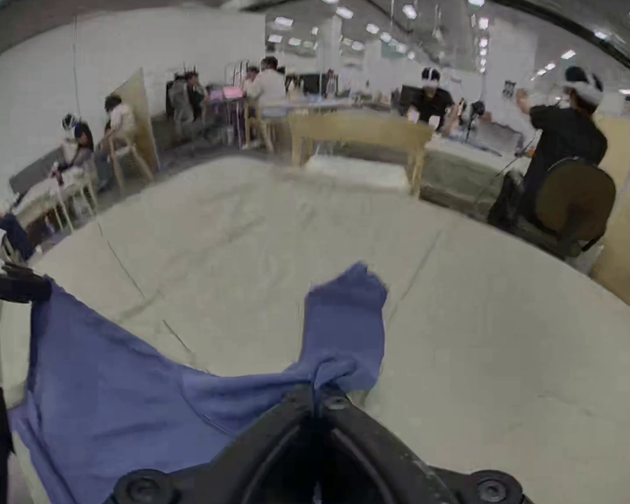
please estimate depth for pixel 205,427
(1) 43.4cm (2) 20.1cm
(2)
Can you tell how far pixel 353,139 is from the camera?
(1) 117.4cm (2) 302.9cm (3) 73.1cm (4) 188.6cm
(3)
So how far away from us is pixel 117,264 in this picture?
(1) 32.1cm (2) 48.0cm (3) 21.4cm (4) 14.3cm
(2)
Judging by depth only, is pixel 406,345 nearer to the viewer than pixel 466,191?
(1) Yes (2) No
(1)
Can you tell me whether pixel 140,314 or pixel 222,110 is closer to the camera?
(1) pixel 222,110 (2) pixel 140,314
(2)
